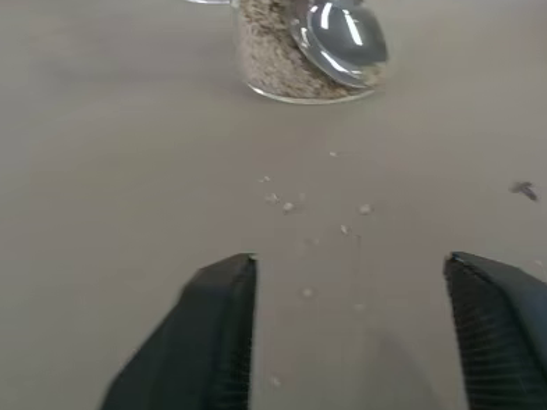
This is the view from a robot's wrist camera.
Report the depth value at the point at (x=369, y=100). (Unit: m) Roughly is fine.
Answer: around 0.21 metres
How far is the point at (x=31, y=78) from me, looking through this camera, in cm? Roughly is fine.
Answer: around 23 centimetres
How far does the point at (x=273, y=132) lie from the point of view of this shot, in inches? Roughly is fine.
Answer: around 8 inches
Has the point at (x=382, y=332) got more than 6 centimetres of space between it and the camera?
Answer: yes
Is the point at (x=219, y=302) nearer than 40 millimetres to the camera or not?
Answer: no
